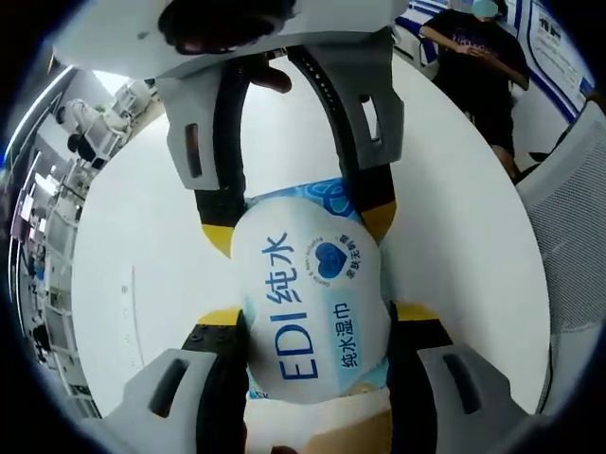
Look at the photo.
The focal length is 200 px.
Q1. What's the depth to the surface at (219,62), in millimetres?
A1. 50mm

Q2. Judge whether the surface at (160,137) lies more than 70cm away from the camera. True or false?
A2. False

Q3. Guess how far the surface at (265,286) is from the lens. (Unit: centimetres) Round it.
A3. 9cm

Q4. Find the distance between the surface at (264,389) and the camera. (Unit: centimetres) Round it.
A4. 7cm

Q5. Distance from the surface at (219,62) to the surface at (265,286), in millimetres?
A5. 98mm

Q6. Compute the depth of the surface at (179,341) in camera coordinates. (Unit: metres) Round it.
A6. 0.17m

